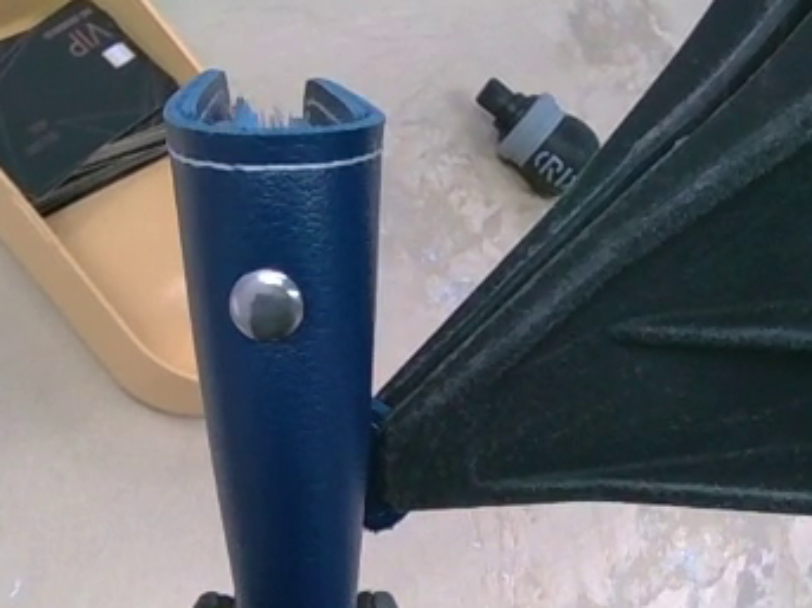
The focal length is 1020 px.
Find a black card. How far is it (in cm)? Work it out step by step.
Position in the image: (53, 91)
Endpoints: (19, 33), (99, 150)
Size in pixels = √((99 - 19)² + (150 - 33)²) = 142 px
Physical size ≈ 5.6 cm
Depth = focal length · physical size / size in pixels = 1020 · 5.6 / 142 = 40.2 cm
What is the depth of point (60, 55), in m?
0.399
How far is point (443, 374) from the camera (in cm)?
12.7
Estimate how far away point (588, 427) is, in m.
0.131
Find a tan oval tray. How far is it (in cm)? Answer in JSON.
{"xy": [131, 270], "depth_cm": 40.7}
